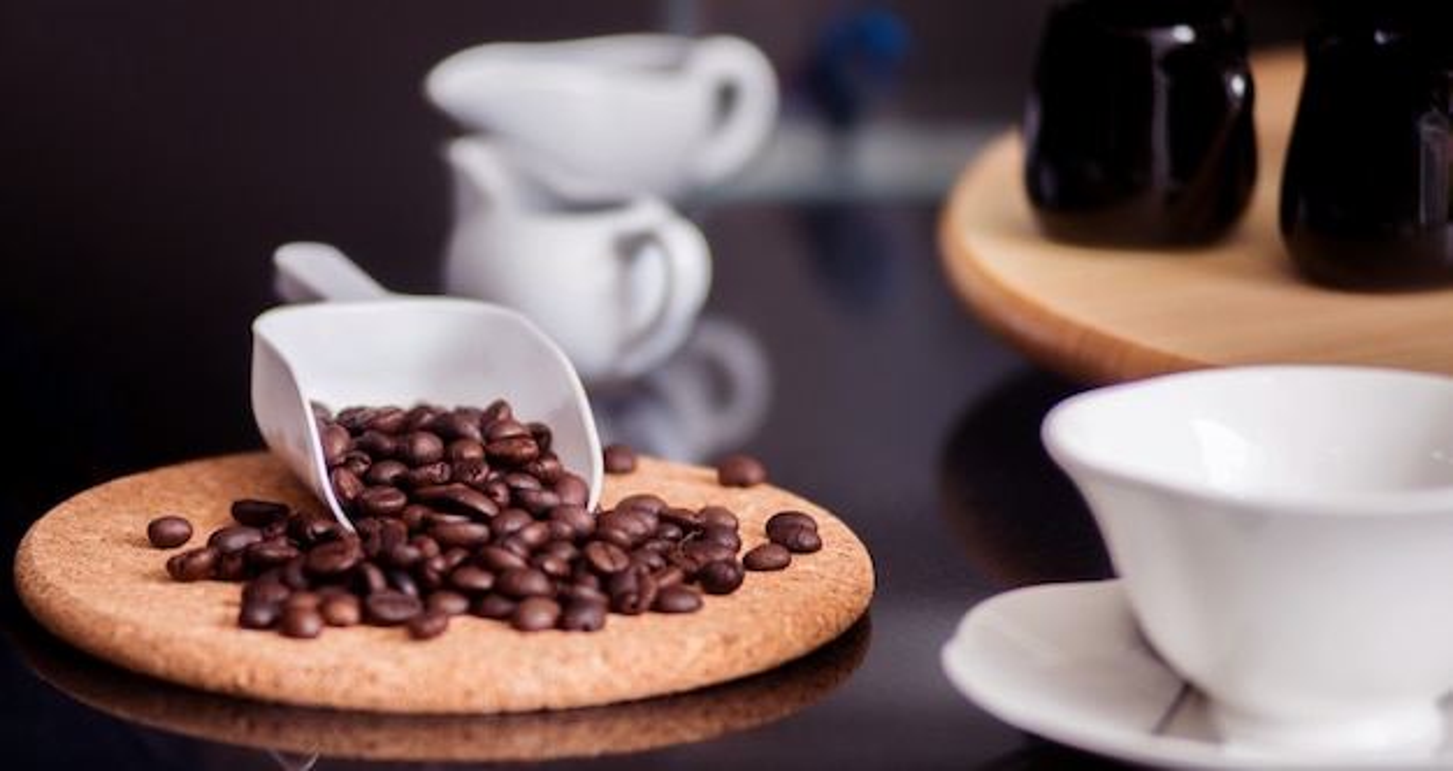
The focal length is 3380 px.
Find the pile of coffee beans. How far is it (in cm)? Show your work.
Pixel: (472, 532)
Edges: (147, 532), (820, 542)
Size in the image = sqrt((820 - 147)^2 + (542 - 532)^2) = 673 px
Real size ≈ 14.5 cm
Depth = focal length * real size / size in the image = 3380 * 14.5 / 673 = 72.8 cm
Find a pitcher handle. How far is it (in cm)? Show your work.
Pixel: (671, 293)
Edges: (641, 372), (683, 219)
Size in the image = sqrt((683 - 641)^2 + (372 - 219)^2) = 159 px
Real size ≈ 4.3 cm
Depth = focal length * real size / size in the image = 3380 * 4.3 / 159 = 91.4 cm
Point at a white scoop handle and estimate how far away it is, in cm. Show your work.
Pixel: (321, 275)
Edges: (275, 263), (388, 293)
Size in the image = sqrt((388 - 275)^2 + (293 - 263)^2) = 117 px
Real size ≈ 3.1 cm
Depth = focal length * real size / size in the image = 3380 * 3.1 / 117 = 89.6 cm
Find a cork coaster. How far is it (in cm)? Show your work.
Pixel: (384, 663)
Edges: (22, 593), (850, 621)
Size in the image = sqrt((850 - 22)^2 + (621 - 593)^2) = 828 px
Real size ≈ 17.2 cm
Depth = focal length * real size / size in the image = 3380 * 17.2 / 828 = 70.2 cm
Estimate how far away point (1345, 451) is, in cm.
68.2
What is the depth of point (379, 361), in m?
0.831
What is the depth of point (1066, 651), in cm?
66.6
